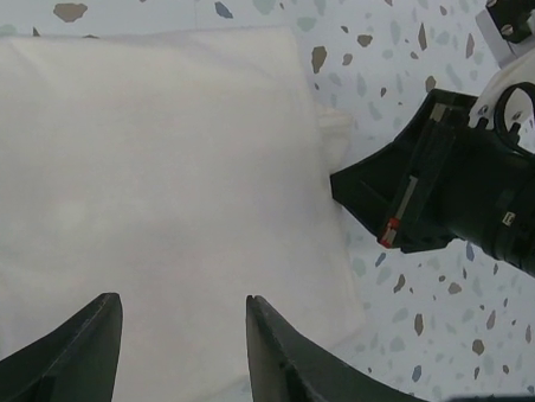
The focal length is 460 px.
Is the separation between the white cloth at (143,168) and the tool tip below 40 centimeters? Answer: Yep.
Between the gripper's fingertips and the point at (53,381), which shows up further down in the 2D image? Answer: The point at (53,381).
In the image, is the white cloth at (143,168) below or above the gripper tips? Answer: Above.
